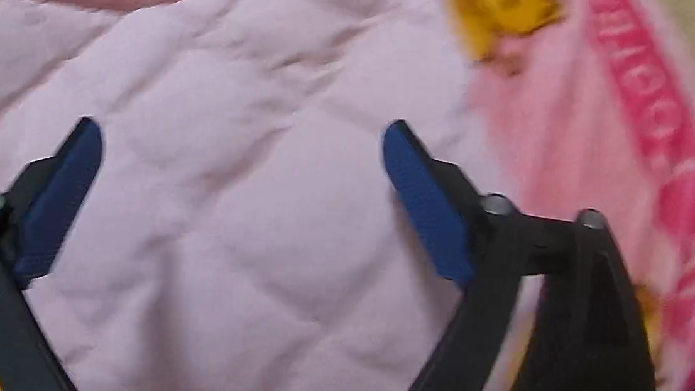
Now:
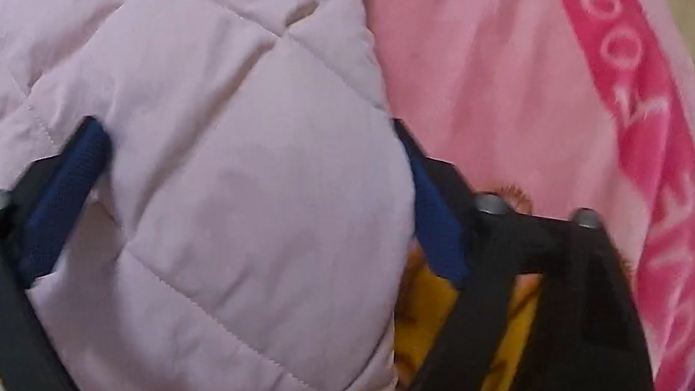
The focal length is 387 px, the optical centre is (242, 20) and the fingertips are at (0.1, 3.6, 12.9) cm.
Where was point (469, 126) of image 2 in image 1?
[541, 202]
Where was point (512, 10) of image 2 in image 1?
[574, 94]
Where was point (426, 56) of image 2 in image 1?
[506, 144]
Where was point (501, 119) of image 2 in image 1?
[565, 193]
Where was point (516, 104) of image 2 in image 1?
[577, 179]
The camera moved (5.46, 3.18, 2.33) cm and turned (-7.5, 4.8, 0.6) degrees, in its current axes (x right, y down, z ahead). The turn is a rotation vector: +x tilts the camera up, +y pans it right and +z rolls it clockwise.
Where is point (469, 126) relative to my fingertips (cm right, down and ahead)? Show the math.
In image 1: (541, 202)
Lens distortion: too large to triangulate
Depth ≈ 17.1 cm
Right of the camera ≈ 11.8 cm
Down from the camera ≈ 5.5 cm
Offset = (right, down, depth) − fingertips = (11.8, 5.5, 17.1) − (0.1, 3.6, 12.9) = (11.7, 1.9, 4.2) cm
Between the fingers? no
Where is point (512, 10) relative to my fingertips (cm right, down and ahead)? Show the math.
In image 1: (574, 94)
Lens distortion: too large to triangulate
Depth ≈ 21.0 cm
Right of the camera ≈ 17.8 cm
Down from the camera ≈ -0.7 cm
Offset = (right, down, depth) − fingertips = (17.8, -0.7, 21.0) − (0.1, 3.6, 12.9) = (17.7, -4.3, 8.1) cm
Between the fingers? no
